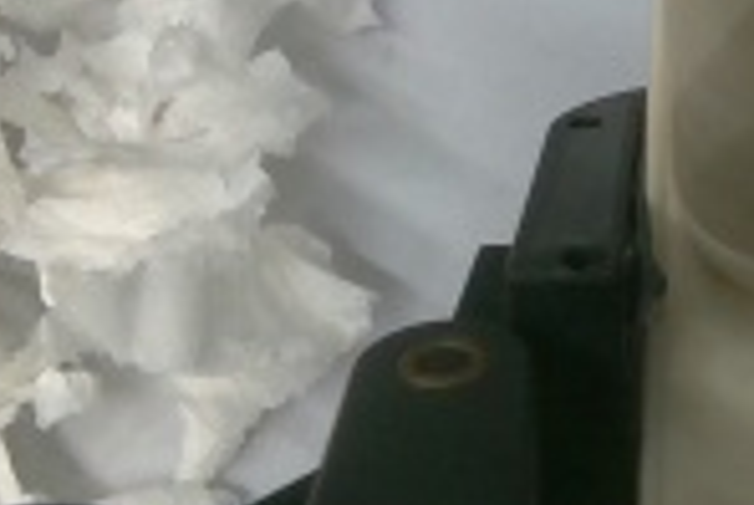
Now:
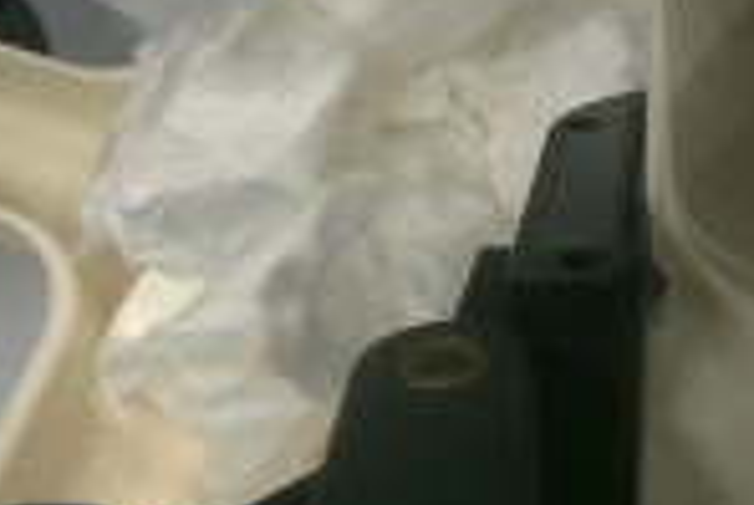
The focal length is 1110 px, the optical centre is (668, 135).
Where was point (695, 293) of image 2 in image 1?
moved
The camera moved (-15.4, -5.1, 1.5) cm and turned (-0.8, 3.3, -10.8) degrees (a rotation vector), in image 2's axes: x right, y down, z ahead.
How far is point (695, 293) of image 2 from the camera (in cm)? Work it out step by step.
In image 1: it moved, so can't triangulate
Estimated depth ~ 8.8 cm
